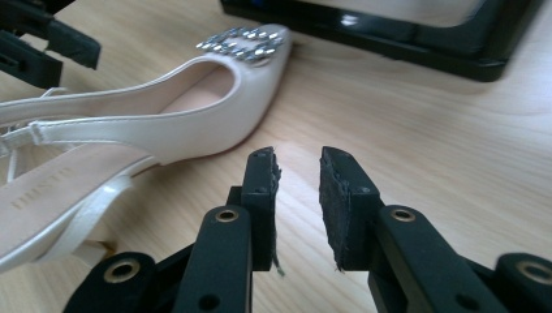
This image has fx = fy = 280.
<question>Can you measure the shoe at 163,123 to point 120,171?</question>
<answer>I get 3.5 cm.</answer>
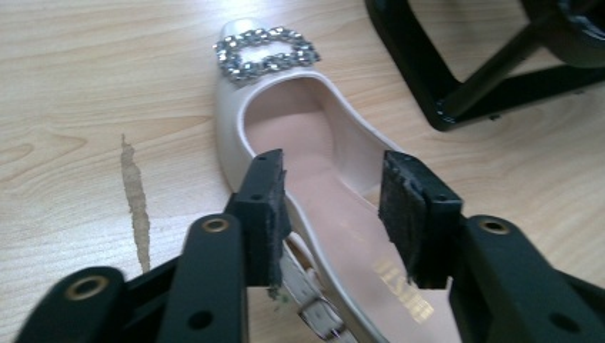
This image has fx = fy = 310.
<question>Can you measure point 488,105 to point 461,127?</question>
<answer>I get 3.0 cm.</answer>
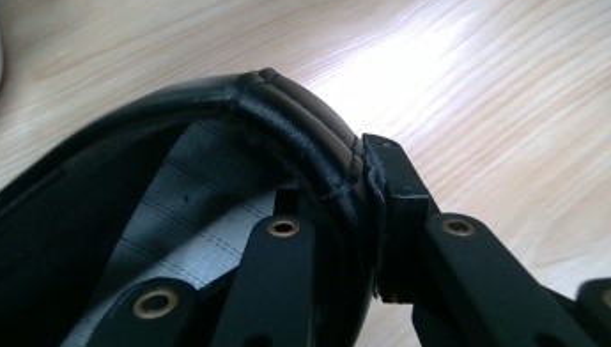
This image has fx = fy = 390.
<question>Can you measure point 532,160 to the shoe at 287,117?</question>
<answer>I get 17.7 cm.</answer>
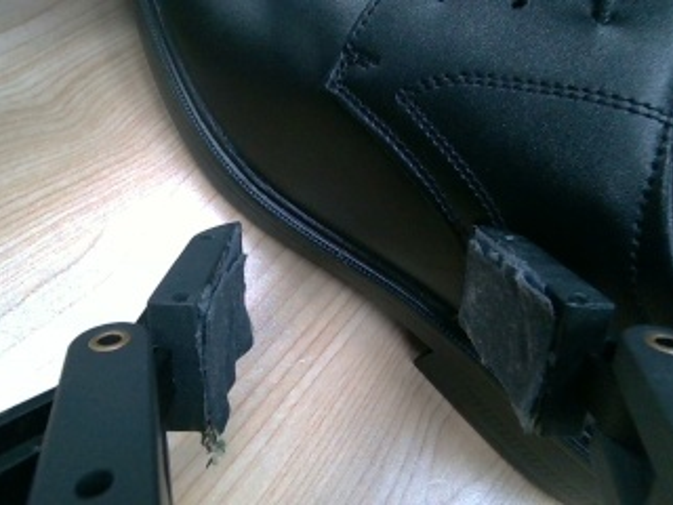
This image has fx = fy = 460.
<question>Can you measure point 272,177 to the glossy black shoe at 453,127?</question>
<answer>I get 6.0 cm.</answer>
